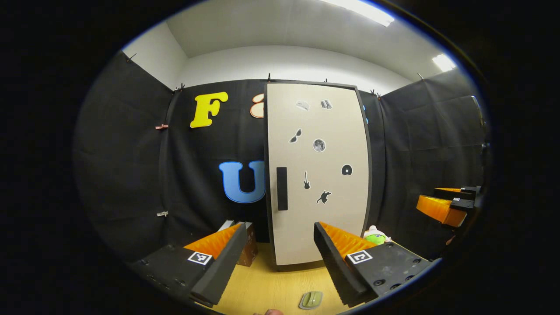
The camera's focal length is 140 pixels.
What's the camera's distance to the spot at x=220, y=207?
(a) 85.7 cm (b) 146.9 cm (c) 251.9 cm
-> (a)
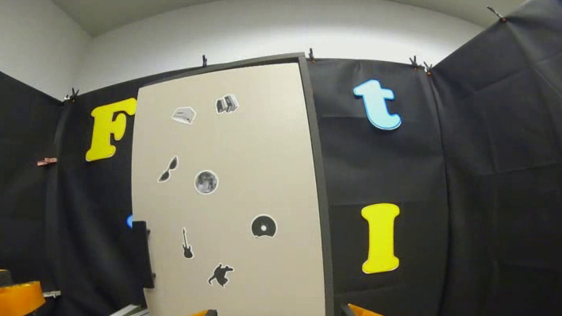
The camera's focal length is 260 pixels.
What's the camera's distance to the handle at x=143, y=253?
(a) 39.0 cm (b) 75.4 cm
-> (a)
